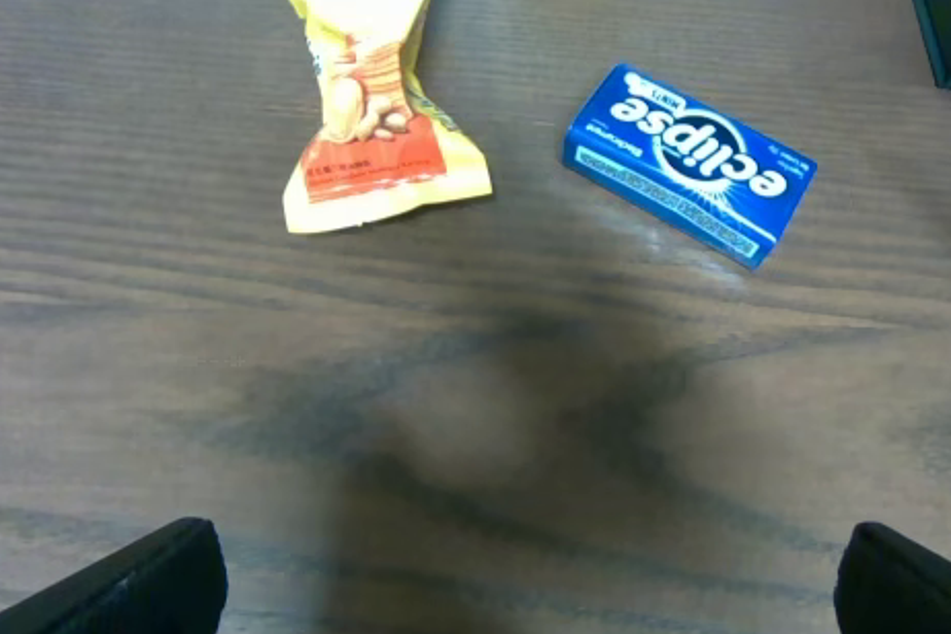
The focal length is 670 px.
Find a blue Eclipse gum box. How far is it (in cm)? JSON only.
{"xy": [665, 151], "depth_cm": 21.6}
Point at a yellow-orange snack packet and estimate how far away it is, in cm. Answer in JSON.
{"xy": [390, 157], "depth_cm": 21.0}
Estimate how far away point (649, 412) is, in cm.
20.6
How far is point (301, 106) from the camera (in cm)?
24.5
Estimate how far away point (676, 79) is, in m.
0.257
